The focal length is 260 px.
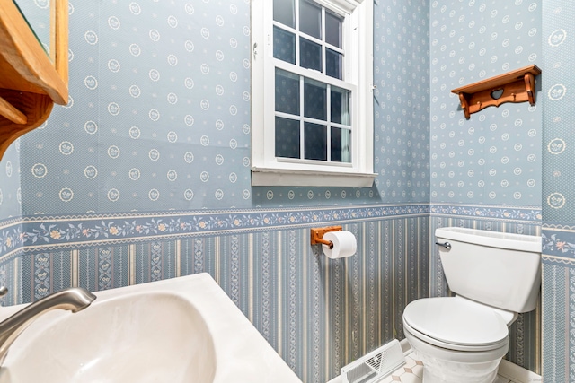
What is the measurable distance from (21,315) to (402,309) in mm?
1813

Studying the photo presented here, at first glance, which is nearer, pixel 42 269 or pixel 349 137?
pixel 42 269

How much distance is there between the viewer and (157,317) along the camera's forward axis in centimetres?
69

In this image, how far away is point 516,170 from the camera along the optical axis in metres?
1.43

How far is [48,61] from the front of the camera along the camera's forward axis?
37 cm

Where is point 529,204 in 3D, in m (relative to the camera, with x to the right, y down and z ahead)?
(1.31, 0.07, 1.39)

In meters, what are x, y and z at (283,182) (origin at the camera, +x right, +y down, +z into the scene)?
(-0.02, -0.04, 1.14)

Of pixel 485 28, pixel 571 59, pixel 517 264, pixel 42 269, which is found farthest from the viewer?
pixel 485 28

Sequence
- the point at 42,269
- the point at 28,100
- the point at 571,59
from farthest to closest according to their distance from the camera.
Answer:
the point at 571,59 > the point at 42,269 > the point at 28,100

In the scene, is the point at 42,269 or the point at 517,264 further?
the point at 517,264

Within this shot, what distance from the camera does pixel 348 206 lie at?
1388 mm

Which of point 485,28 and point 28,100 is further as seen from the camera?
point 485,28

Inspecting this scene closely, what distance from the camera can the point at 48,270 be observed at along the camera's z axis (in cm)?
74

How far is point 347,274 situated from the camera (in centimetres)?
137

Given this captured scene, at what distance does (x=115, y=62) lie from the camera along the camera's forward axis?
0.82 m

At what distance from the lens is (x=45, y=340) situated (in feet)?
1.72

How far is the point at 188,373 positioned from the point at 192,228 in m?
0.49

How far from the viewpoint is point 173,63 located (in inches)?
35.7

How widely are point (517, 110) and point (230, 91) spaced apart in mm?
1555

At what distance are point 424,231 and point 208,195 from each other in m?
1.51

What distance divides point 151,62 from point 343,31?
1063mm

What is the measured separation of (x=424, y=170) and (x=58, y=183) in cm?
191

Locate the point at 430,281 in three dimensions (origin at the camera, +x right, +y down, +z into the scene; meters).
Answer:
(1.00, 0.63, 1.80)
